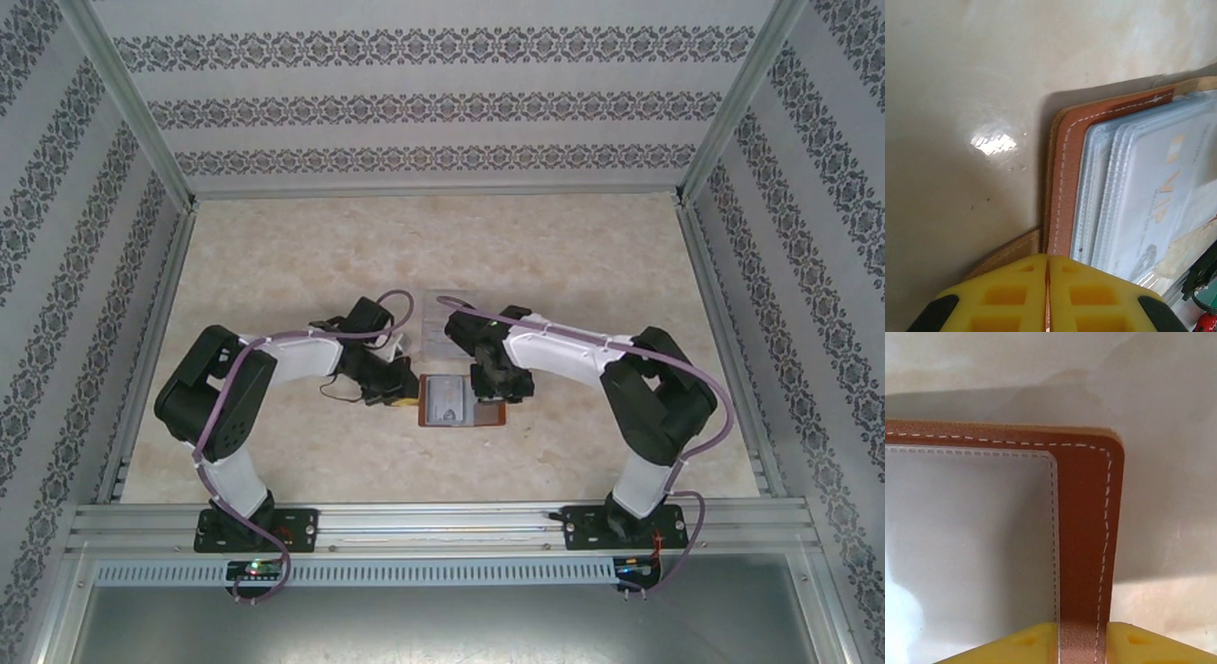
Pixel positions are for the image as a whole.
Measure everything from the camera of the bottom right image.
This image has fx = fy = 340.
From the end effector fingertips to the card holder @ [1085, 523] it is 1.3 in.
